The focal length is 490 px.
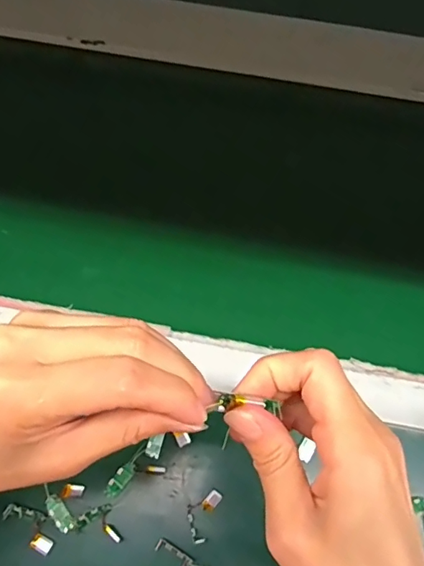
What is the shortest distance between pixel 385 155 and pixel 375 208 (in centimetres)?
9.6

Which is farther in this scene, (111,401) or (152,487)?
(152,487)

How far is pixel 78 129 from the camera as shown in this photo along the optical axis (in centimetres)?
103.1

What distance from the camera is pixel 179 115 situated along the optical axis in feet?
3.23

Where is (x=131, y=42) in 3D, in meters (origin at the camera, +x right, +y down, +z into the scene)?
(-0.093, -0.278, 0.583)

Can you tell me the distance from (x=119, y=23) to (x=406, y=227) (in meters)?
0.60

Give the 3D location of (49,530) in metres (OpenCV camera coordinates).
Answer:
(-0.122, 0.186, 0.369)

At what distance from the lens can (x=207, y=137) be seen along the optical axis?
3.227ft

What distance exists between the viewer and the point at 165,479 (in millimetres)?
383

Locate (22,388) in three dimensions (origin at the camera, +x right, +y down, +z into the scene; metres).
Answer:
(-0.064, 0.036, 0.168)

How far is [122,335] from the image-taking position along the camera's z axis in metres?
0.19

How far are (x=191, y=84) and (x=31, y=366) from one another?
0.88 metres

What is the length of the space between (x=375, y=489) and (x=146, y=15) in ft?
1.85

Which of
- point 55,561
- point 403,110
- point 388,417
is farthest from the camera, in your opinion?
point 403,110

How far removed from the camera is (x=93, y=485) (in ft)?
1.24

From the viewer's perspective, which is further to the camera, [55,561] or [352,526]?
[55,561]

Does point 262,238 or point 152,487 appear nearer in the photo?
point 152,487

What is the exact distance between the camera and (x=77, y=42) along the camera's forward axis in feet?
1.83

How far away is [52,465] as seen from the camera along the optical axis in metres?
0.19

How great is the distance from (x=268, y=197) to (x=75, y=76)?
44.6cm

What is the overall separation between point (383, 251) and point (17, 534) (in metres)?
0.77

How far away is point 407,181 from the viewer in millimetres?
885

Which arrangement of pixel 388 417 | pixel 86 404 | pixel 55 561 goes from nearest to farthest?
pixel 86 404 < pixel 55 561 < pixel 388 417
